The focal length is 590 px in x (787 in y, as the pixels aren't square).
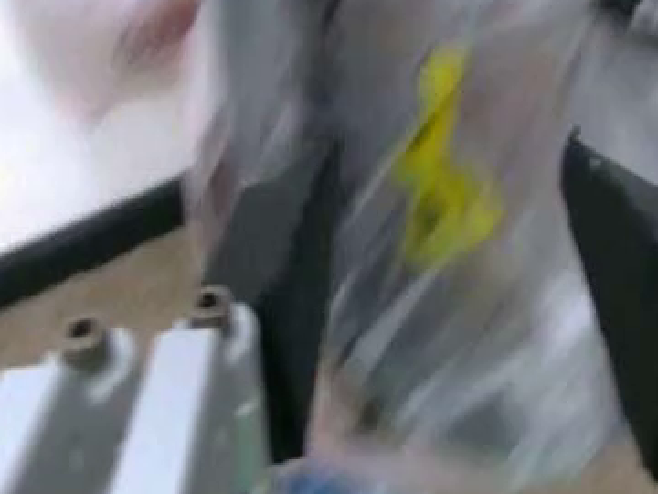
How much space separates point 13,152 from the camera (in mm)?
489

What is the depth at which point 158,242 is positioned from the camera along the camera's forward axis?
23.93 inches

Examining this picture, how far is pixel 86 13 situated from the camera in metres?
0.373

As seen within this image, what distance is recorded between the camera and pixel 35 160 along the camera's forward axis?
502mm

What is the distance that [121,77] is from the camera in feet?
1.342

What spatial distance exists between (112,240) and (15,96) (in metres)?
0.154

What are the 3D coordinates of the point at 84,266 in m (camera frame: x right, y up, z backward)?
(-0.225, -0.012, -0.591)

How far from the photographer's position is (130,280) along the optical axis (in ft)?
1.933

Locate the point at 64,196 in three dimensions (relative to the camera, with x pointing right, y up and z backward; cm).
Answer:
(-22.3, 3.4, -53.9)

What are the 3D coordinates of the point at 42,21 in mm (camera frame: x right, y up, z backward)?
(-166, 100, -364)

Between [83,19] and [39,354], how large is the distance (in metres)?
0.270

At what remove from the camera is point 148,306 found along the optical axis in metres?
0.579

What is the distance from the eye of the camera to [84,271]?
0.592 metres

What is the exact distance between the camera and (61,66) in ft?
1.270
